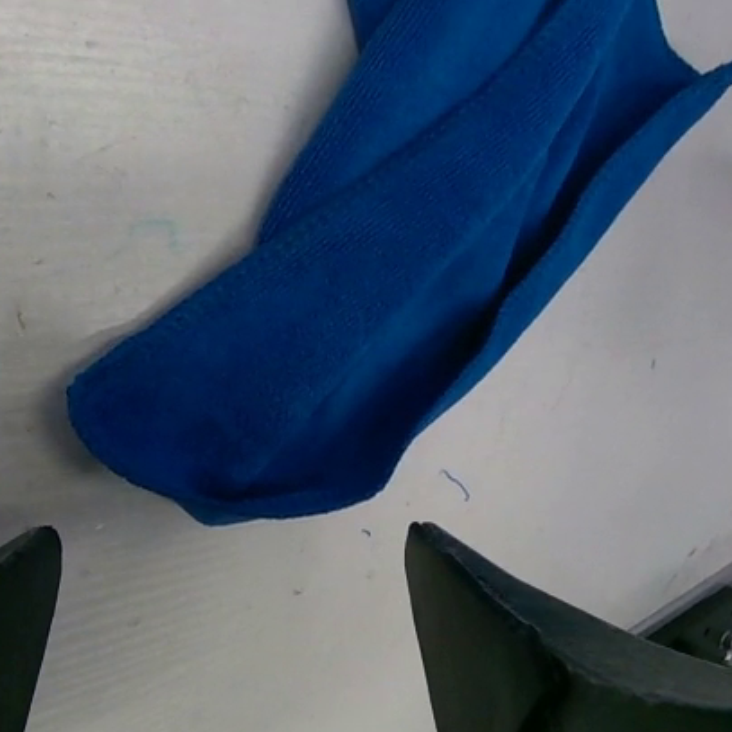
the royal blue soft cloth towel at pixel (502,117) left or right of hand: right
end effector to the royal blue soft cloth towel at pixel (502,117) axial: 9 centimeters
